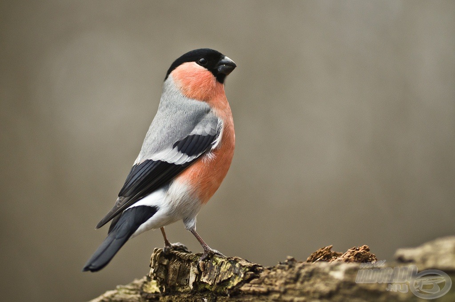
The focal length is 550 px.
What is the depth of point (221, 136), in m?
0.333
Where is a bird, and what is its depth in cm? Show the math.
Location: (177, 156)
Edge pixels: (95, 271), (224, 55)
Size in the image = √((224 - 95)² + (271 - 55)²) = 252 px
Real size ≈ 14.9 cm
Depth = focal length · real size / size in the image = 550 · 14.9 / 252 = 32.5 cm
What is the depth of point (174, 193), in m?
0.312
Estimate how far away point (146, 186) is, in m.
0.309
